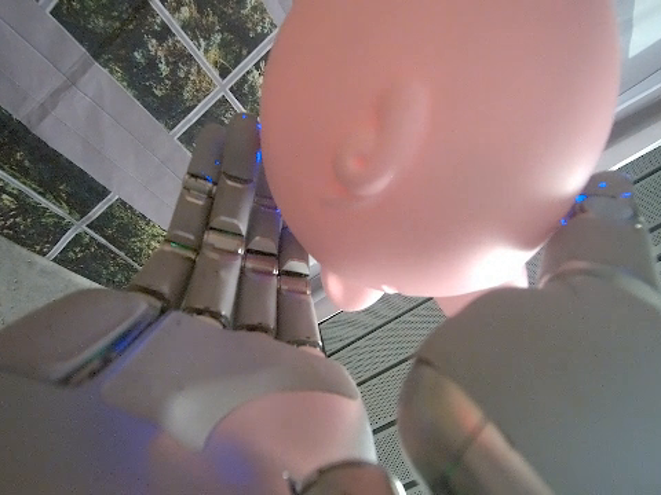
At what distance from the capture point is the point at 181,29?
1.391 ft

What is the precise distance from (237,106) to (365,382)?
1361 millimetres

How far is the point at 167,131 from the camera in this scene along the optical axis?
497 mm

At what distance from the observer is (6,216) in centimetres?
52.5

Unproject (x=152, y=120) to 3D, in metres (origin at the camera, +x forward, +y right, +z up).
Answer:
(0.482, -0.288, 0.189)

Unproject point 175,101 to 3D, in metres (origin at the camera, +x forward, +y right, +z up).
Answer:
(0.473, -0.244, 0.212)

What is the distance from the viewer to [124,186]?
53.8 cm

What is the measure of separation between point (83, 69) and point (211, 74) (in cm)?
17.7

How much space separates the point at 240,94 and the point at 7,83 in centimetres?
32.4

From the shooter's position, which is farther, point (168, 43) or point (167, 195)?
point (167, 195)

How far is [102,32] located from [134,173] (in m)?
0.20

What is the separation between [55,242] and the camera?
577mm

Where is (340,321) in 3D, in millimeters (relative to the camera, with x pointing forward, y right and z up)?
(1649, 49, -367)

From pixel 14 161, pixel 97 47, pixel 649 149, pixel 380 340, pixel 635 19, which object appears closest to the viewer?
pixel 97 47

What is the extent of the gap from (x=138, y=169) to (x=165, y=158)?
0.179 ft

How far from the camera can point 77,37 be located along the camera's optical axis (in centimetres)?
40.3

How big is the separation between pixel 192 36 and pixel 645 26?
732 millimetres

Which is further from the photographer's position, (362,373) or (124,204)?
(362,373)

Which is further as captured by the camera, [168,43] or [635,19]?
[635,19]

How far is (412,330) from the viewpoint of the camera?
1.46 metres

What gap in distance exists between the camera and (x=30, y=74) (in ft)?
1.36

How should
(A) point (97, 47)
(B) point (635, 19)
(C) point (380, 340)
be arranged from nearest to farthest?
(A) point (97, 47) → (B) point (635, 19) → (C) point (380, 340)

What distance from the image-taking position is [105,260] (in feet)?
2.06
